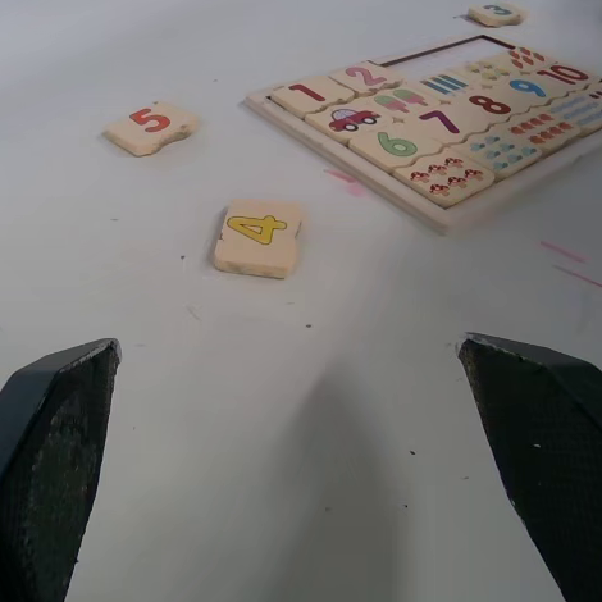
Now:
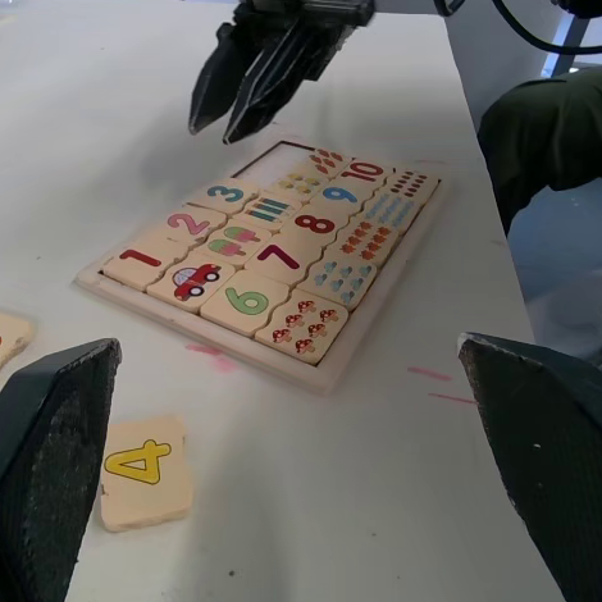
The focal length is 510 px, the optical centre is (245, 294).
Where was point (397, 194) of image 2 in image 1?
[596, 99]
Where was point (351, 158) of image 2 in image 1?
[555, 61]
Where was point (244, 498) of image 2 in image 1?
[339, 281]
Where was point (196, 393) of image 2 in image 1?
[323, 201]
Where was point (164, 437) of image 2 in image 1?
[283, 218]
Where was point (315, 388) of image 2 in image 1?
[437, 226]
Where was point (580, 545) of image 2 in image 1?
on the gripper
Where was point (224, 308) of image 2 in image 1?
[373, 145]
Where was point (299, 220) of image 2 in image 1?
[473, 99]
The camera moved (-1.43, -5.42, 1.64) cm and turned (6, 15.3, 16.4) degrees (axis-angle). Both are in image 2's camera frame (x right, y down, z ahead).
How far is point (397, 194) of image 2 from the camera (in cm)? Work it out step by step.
Match in image 1: (596, 99)
Lens distortion: small
Corrected for the turn = (596, 99) rotated by (-6, -15.3, -16.4) degrees = (367, 117)
Parallax in y = 117 - 194 = -77 px
Pixels from centre = 117 - 294 = -177 px
Depth = (focal length · move down - pixels from centre · move ahead) / parallax = (510 · (-5.42) - (-177) · 1.64) / (-77) = (-2764.2 - (-290.28)) / (-77) = -2473.92 / (-77) = 32.1 cm
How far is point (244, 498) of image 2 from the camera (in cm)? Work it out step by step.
Match in image 1: (339, 281)
Lens distortion: small
Corrected for the turn = (339, 281) rotated by (-6, -15.3, -16.4) degrees = (204, 328)
Parallax in y = 328 - 498 = -170 px
Pixels from centre = 328 - 294 = 34 px
Depth = (focal length · move down - pixels from centre · move ahead) / parallax = (510 · (-5.42) - 34 · 1.64) / (-170) = (-2764.2 - 55.76) / (-170) = -2819.96 / (-170) = 16.6 cm
